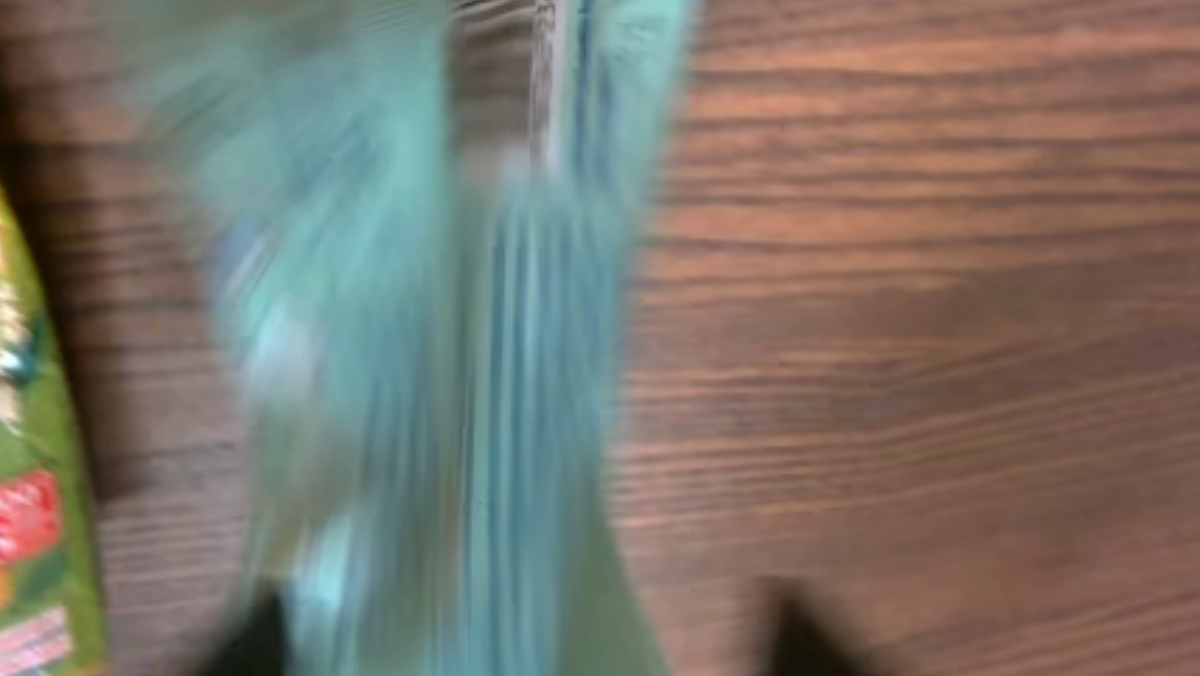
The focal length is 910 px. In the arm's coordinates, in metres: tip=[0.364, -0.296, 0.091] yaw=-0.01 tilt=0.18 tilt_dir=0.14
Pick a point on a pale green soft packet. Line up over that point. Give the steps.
Pale green soft packet: pixel (413, 251)
Going straight down, the gripper lands at: (427, 273)
Gap right in the image ≈ -0.003 m
Gap up in the image ≈ 0.005 m
Image right, in the arm's axes = (cos(yaw), sin(yaw)) = (cos(-0.01), sin(-0.01)) = (1.000, -0.010)
Image up, in the arm's axes = (-sin(yaw), cos(yaw)) = (0.010, 1.000)
Move = gap right × image right + gap up × image up = -0.003 × (1.000, -0.010) + 0.005 × (0.010, 1.000) = (-0.003, 0.005) m
Goal = tip + move = (0.364, -0.296) + (-0.003, 0.005) = (0.361, -0.291) m
Distance to move = √((-0.003)² + 0.005²) = 0.006 m
Lined up before the move (within 0.02 m)? 0.006 < 0.02, so yes
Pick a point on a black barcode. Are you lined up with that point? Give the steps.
Black barcode: pixel (506, 23)
Going straight down, the gripper lands at: (427, 273)
Gap right in the image ≈ 0.016 m
Gap up in the image ≈ 0.048 m
Image right, in the arm's axes = (cos(yaw), sin(yaw)) = (cos(-0.01), sin(-0.01)) = (1.000, -0.010)
Image up, in the arm's axes = (-sin(yaw), cos(yaw)) = (0.010, 1.000)
Move = gap right × image right + gap up × image up = 0.016 × (1.000, -0.010) + 0.048 × (0.010, 1.000) = (0.016, 0.048) m
Goal = tip + move = (0.364, -0.296) + (0.016, 0.048) = (0.380, -0.248) m
Distance to move = √(0.016² + 0.048²) = 0.051 m
Lined up (within 0.02 m)? 0.051 ≥ 0.02, so no
